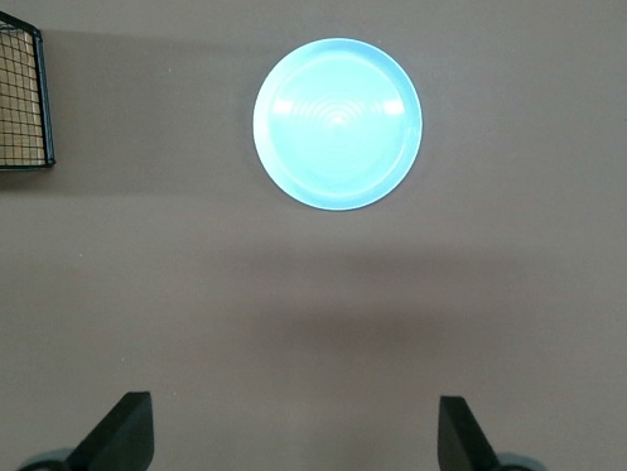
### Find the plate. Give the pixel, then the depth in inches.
column 337, row 125, 22 in

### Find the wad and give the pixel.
I don't see the wad anywhere in the frame.

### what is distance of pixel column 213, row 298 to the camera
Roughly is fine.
23 in.

